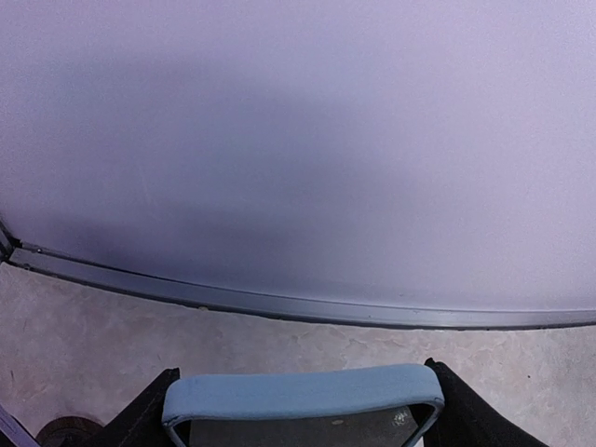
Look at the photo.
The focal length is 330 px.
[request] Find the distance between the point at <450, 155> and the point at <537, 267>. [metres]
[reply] 0.205 m.
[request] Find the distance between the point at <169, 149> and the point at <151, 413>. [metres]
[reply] 0.187 m.
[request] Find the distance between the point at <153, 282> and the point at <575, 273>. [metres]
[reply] 0.497 m.
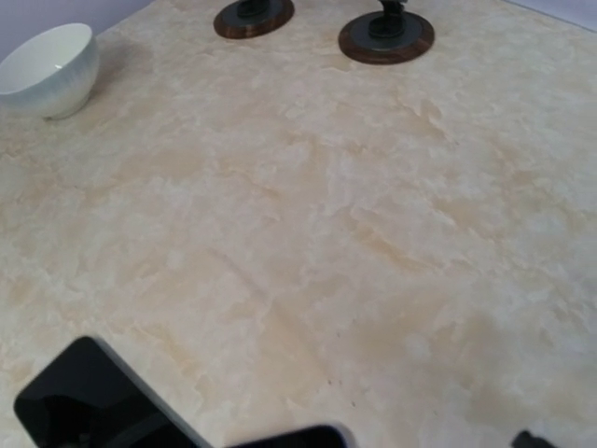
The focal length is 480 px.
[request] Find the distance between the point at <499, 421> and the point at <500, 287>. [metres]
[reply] 0.081 m.
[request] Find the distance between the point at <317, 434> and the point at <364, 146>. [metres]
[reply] 0.216 m.
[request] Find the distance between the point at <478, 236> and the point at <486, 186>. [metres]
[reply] 0.044 m.
